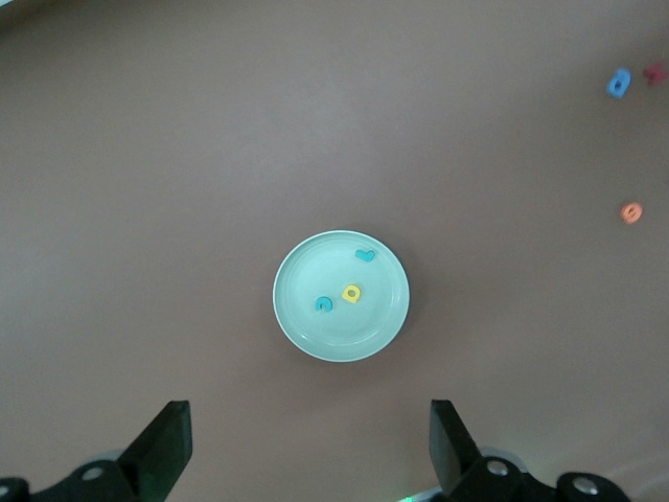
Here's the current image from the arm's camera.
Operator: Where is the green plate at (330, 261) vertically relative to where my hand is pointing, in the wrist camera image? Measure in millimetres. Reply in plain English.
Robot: Go 14 mm up.
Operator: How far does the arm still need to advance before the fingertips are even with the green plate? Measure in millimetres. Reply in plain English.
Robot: Close to 440 mm.
